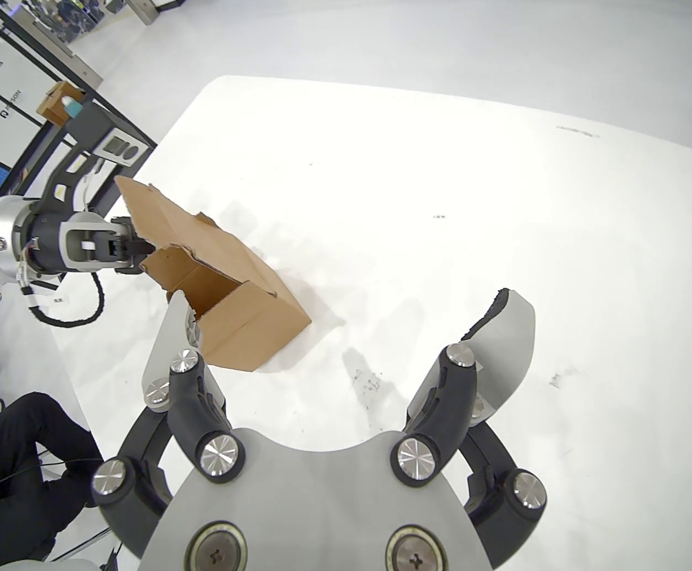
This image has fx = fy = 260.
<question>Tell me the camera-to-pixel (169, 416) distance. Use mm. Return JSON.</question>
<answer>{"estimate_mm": 70}</answer>
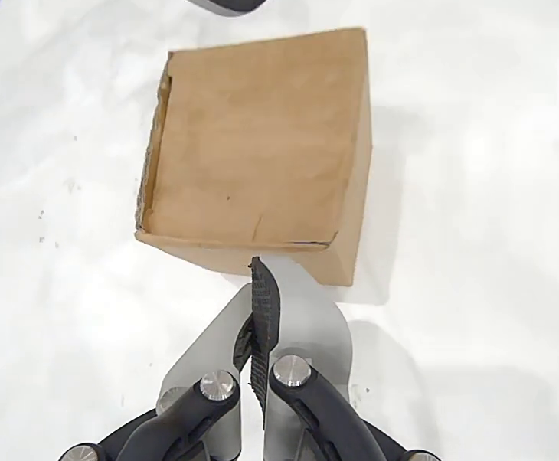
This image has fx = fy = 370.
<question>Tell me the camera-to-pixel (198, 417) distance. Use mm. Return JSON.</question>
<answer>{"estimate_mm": 70}</answer>
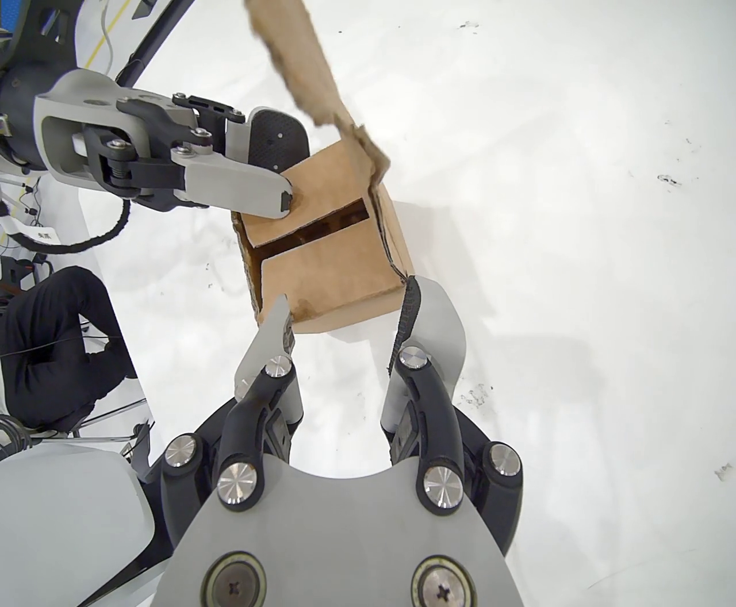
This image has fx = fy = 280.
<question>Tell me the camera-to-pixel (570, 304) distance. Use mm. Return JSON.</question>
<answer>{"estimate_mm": 151}</answer>
